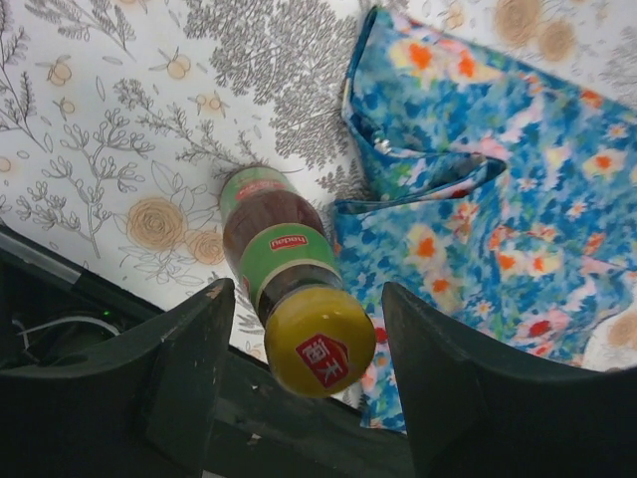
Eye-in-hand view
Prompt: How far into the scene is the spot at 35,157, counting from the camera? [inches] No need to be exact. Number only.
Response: 10

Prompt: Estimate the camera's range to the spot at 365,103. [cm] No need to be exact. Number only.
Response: 27

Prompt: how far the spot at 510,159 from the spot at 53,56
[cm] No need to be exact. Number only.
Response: 32

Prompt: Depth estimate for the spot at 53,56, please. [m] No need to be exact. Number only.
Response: 0.23

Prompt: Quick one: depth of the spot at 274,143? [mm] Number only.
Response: 275

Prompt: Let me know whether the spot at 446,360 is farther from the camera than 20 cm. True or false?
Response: False

